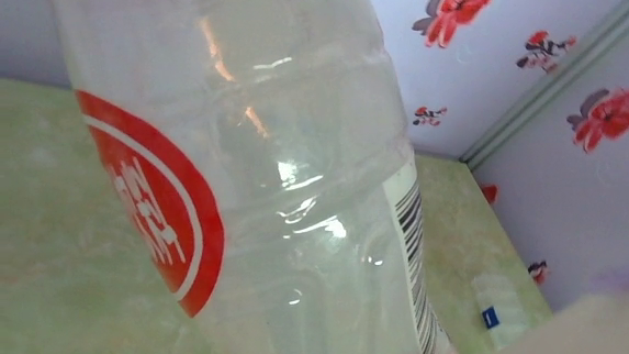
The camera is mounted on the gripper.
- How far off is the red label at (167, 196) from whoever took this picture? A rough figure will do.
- 6 centimeters
